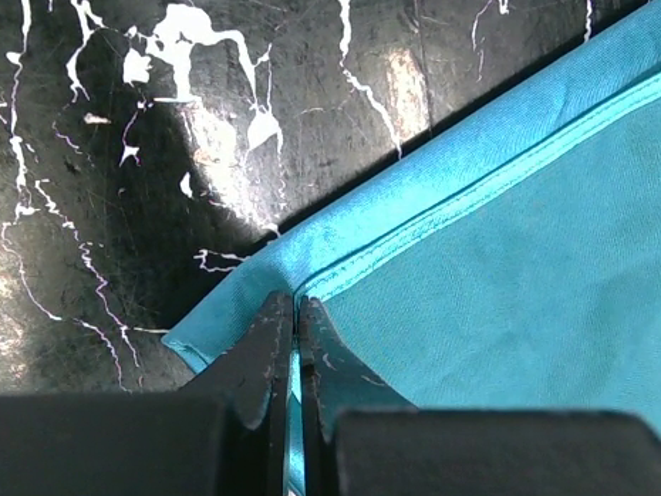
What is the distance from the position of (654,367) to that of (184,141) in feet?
0.70

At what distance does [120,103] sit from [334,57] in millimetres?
56

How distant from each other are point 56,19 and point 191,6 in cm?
3.0

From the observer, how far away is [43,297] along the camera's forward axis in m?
0.14

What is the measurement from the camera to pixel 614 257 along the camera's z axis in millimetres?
201

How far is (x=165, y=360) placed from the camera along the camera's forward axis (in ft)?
0.50

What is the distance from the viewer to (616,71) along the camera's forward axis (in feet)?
0.56

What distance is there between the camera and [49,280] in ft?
0.44

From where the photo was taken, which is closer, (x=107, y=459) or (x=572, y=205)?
(x=107, y=459)

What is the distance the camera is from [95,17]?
0.12 meters

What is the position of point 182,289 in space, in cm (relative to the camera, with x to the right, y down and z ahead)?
(-4.0, 1.1, 14.8)

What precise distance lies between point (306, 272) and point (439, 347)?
5.9cm

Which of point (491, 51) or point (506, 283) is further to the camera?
point (506, 283)

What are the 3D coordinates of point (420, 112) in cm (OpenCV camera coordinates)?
(2.5, -3.9, 15.8)

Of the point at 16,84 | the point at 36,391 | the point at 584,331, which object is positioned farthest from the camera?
the point at 584,331

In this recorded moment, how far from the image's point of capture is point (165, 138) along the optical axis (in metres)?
0.14

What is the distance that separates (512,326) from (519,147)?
6.4cm

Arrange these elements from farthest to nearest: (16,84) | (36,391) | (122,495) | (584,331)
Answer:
1. (584,331)
2. (36,391)
3. (16,84)
4. (122,495)

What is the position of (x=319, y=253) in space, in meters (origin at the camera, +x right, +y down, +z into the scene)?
(-0.003, 0.002, 0.152)

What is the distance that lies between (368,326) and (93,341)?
7.8 cm

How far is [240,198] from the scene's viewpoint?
0.481 ft

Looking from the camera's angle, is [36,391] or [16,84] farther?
[36,391]

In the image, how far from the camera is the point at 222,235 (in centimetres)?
14.8
